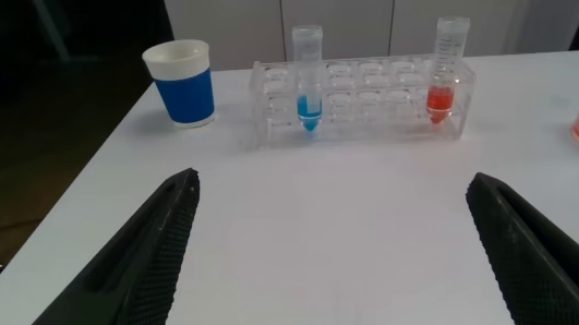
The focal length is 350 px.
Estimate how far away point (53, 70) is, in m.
2.79
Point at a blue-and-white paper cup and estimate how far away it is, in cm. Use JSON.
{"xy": [181, 86], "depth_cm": 41.9}
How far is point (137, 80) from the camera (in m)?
2.54
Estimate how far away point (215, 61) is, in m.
1.23
